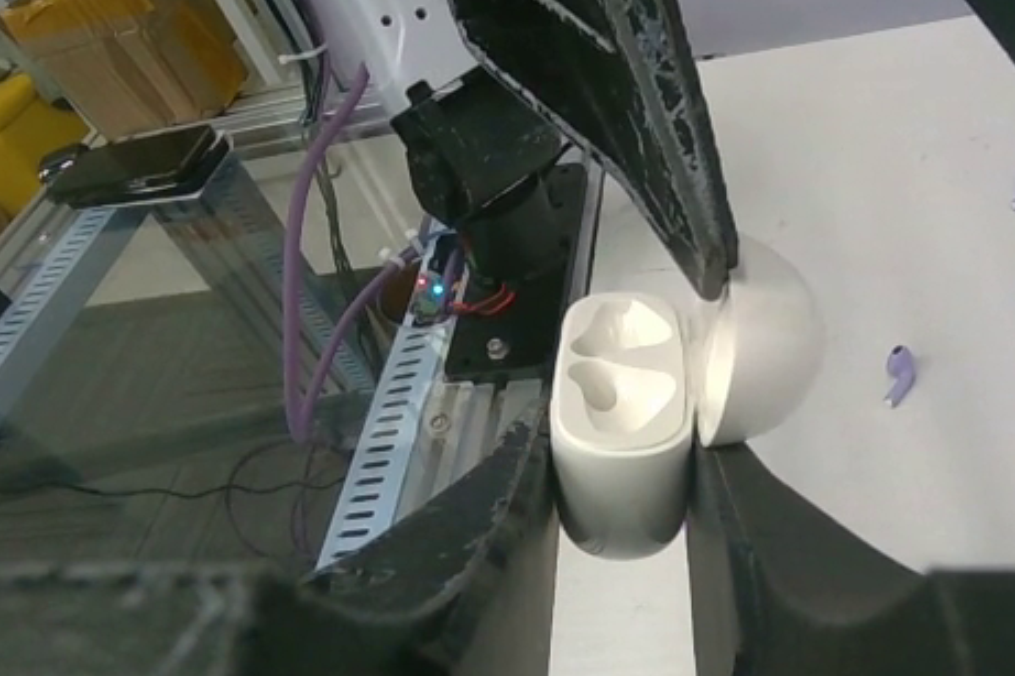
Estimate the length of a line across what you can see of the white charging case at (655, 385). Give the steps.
True size ≈ 4.6 cm
Endpoints: (559, 488), (778, 255)
Apparent size = √((778 - 559)² + (488 - 255)²) = 320 px
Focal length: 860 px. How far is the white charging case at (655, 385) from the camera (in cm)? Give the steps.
Distance from the camera = focal length × true size / apparent size = 860 × 4.6 / 320 = 12.4 cm
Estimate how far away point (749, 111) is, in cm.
63.7
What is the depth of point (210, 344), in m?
0.689
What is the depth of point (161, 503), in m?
0.577
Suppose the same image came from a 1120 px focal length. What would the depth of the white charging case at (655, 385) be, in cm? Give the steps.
Distance from the camera = focal length × true size / apparent size = 1120 × 4.6 / 320 = 16.1 cm
